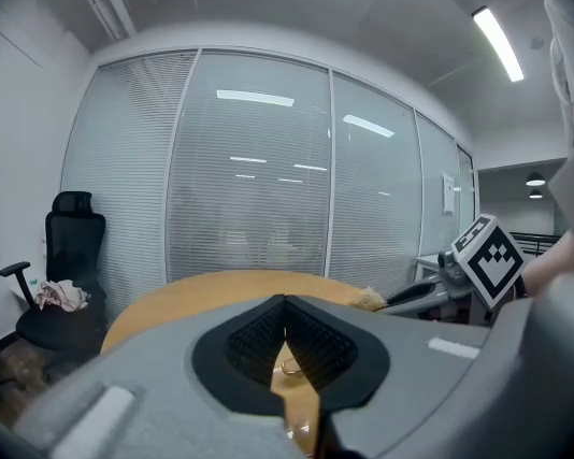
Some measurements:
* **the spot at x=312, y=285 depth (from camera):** 82.8 centimetres
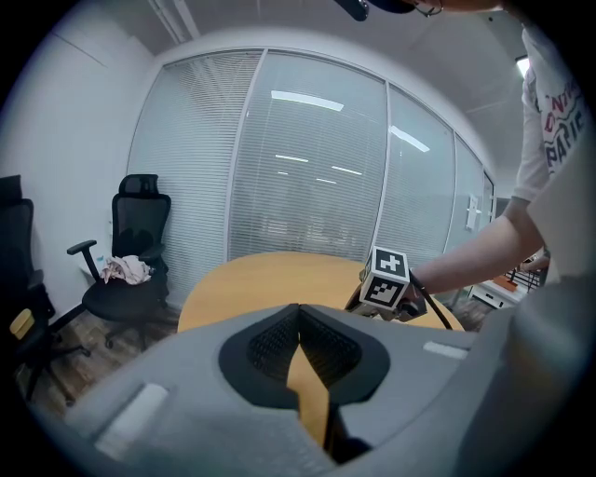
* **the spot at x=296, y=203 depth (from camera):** 95.6 centimetres
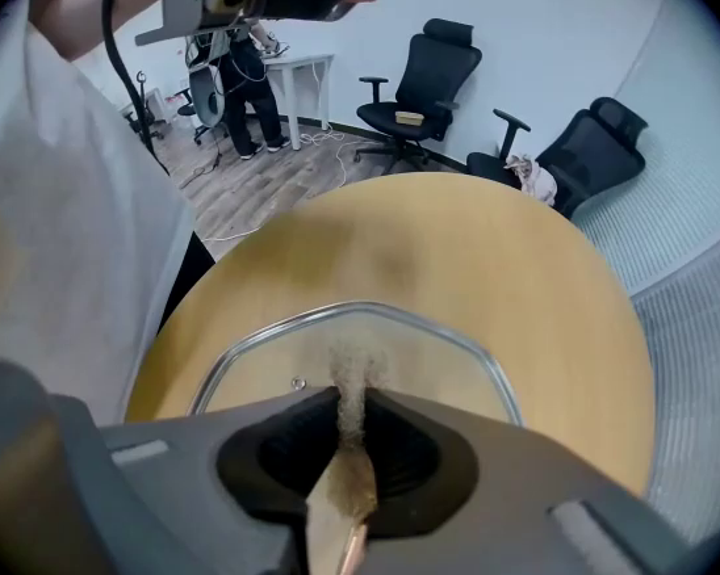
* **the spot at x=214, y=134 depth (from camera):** 160.0 centimetres
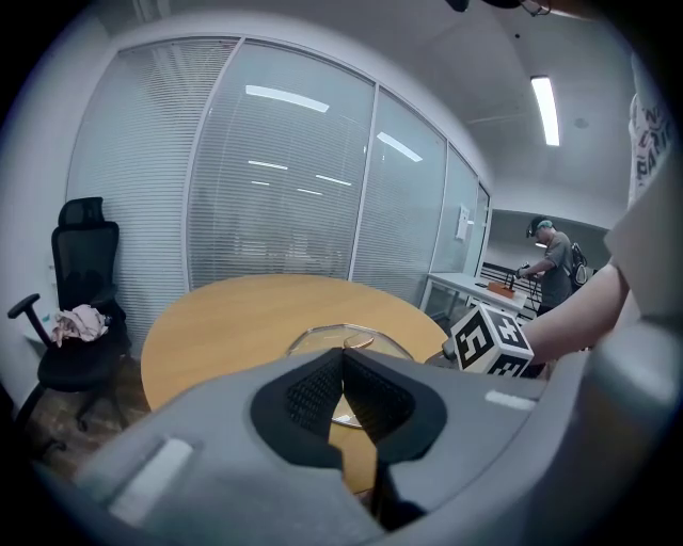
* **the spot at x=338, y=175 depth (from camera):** 102.4 centimetres
